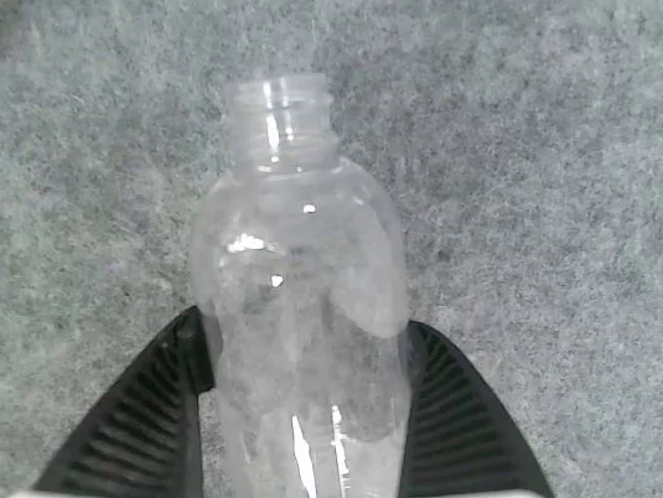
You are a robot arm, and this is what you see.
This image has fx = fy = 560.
| the point at <207, 405>-the point at <599, 447> closer to camera | the point at <207, 405> |
| estimated depth of the point at <340, 175> | 16 cm |
| the point at <206, 152> camera depth | 17 cm |
| estimated 3D distance, the point at <599, 447> to the point at <207, 405> | 15 cm |
| sensor-to-point at <237, 107> distance | 16 cm |
